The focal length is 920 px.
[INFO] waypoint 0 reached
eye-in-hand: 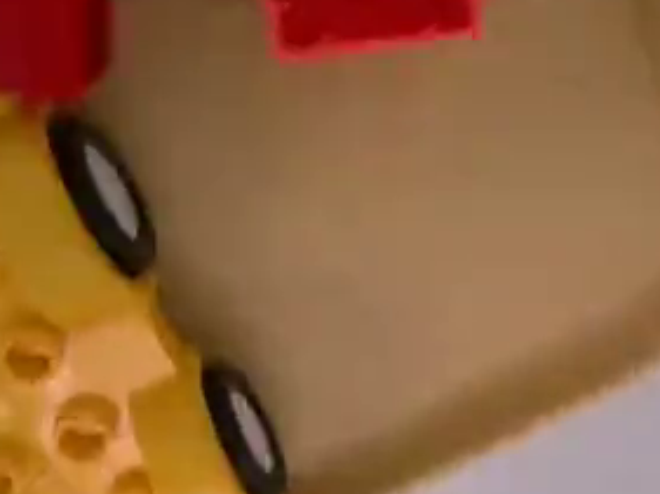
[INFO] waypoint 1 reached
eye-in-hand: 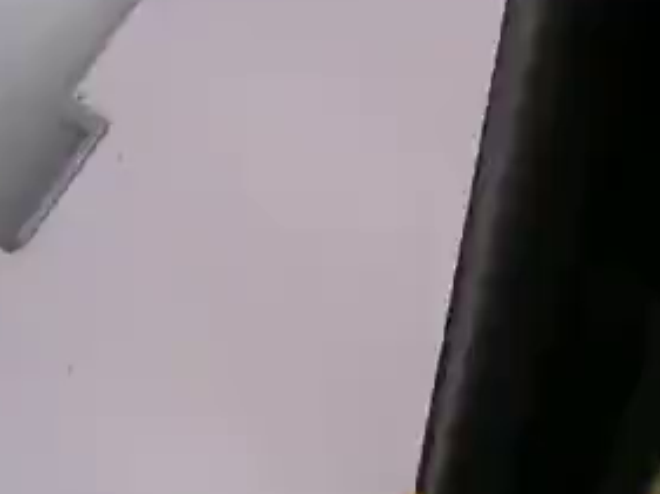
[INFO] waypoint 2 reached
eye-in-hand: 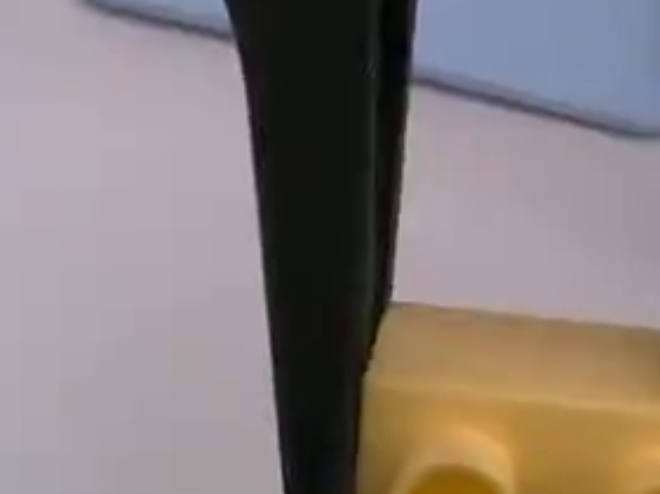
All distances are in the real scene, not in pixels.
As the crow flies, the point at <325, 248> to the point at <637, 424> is 27 mm.
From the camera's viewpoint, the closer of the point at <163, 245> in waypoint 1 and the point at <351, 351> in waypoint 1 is the point at <351, 351> in waypoint 1.
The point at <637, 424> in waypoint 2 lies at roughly 67 mm from the camera.
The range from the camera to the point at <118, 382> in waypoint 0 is 153 mm.
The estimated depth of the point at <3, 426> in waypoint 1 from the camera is 349 mm.
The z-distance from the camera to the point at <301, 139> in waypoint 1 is 340 mm.
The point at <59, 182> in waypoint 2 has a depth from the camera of 453 mm.
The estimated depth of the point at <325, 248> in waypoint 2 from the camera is 70 mm.
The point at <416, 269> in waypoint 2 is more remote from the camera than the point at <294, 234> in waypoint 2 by 369 mm.
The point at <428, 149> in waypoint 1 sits 315 mm from the camera.
